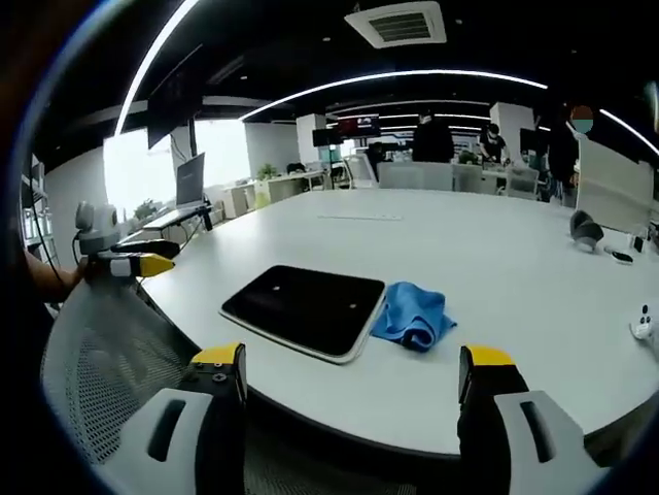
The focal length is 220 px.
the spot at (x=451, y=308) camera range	256 mm
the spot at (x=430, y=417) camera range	133 mm
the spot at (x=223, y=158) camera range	4286 mm
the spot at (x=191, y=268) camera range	465 mm
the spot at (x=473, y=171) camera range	1101 mm
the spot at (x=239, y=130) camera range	4506 mm
